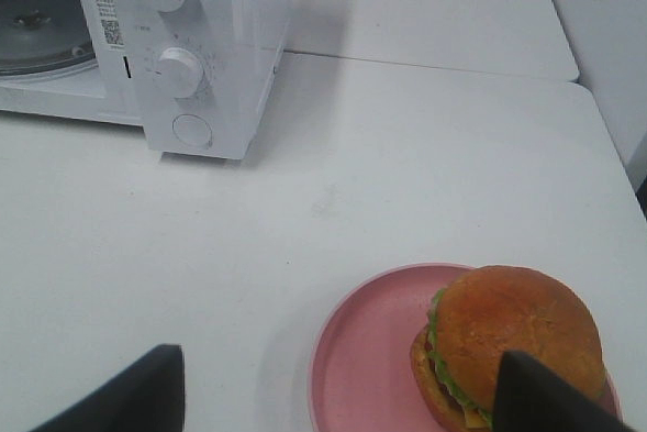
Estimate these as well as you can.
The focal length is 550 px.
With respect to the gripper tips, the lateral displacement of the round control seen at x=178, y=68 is 127 mm left.
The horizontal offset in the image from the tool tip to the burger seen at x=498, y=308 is 93 mm right.
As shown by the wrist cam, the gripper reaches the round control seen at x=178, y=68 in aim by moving up.
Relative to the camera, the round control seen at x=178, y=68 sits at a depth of 443 mm.
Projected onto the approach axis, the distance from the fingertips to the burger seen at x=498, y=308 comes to 185 mm.
